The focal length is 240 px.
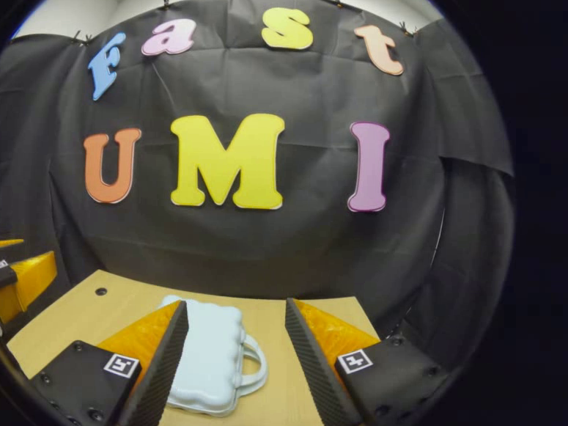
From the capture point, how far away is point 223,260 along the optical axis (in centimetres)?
66.0

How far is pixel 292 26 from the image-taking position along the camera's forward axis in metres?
0.496

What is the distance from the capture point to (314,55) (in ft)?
1.785

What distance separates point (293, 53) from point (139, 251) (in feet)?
3.286

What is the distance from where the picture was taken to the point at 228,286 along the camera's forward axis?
685 millimetres

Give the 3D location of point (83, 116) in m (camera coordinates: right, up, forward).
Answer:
(-0.841, 0.440, 0.487)

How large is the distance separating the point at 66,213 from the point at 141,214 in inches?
16.53

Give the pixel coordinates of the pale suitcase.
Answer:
(208, 354)

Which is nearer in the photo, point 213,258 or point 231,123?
point 231,123

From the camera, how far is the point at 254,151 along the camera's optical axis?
1.939ft

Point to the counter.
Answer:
[278,410]

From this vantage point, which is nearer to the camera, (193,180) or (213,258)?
(193,180)

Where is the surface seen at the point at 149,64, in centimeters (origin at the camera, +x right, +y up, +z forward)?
(-48.9, 63.6, 47.7)

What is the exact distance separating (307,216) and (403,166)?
1.369ft

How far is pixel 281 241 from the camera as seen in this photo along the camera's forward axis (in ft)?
2.161

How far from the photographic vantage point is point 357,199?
64.5cm

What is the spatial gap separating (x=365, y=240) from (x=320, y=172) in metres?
0.313

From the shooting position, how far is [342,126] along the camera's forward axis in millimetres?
604
